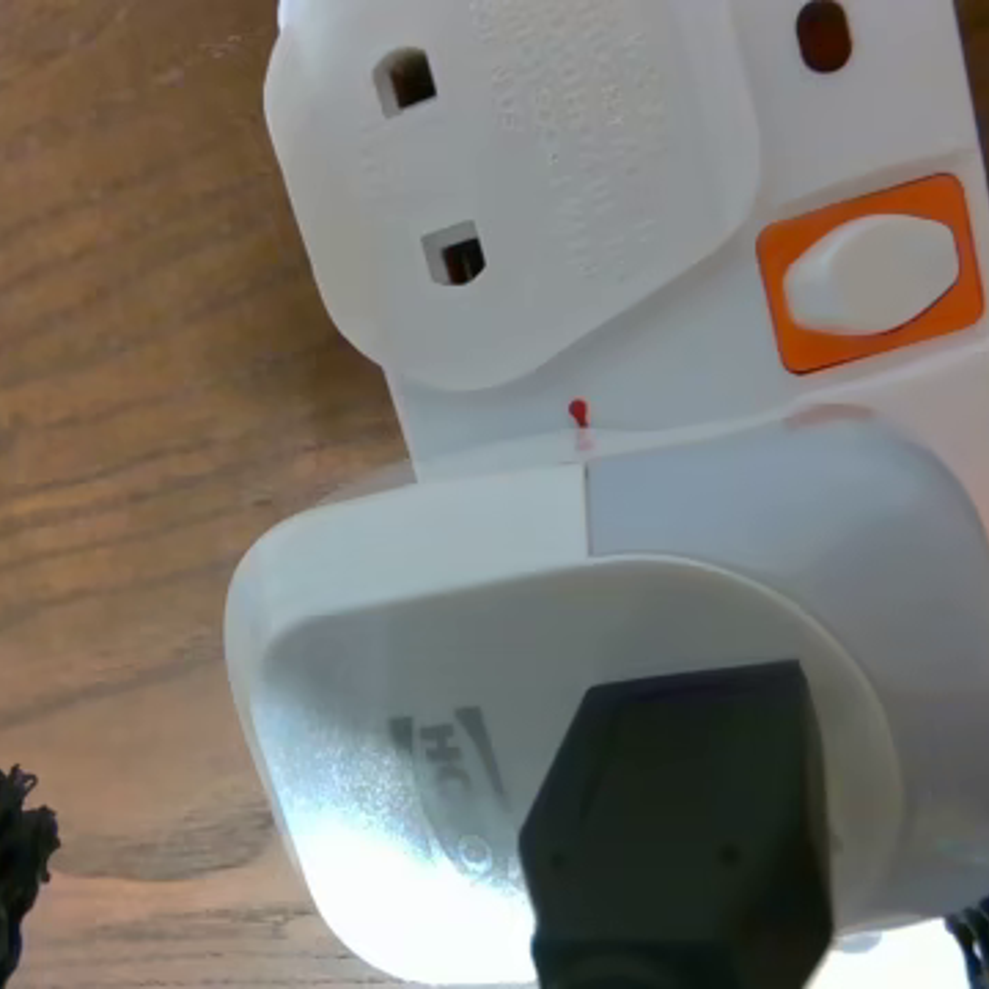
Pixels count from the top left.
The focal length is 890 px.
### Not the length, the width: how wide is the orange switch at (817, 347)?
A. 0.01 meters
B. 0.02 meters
B

